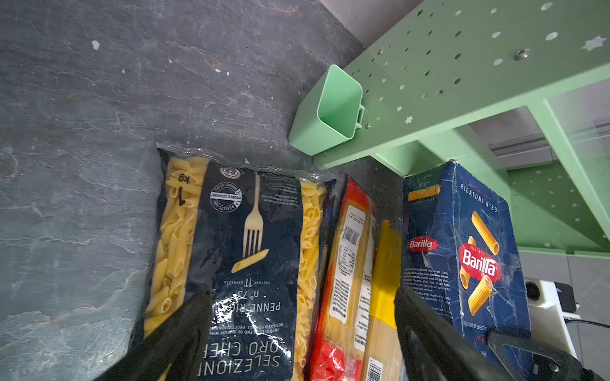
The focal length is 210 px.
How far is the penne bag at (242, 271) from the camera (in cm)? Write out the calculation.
True size ≈ 17.3 cm
Opposite edges: (154, 257), (318, 283)
Apparent size = √((318 - 154)² + (283 - 257)²) = 166 px
Depth = focal length · true size / apparent size = 210 · 17.3 / 166 = 21.9 cm
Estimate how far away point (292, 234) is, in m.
0.23
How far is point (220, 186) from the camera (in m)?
0.22
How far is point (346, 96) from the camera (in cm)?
33.8
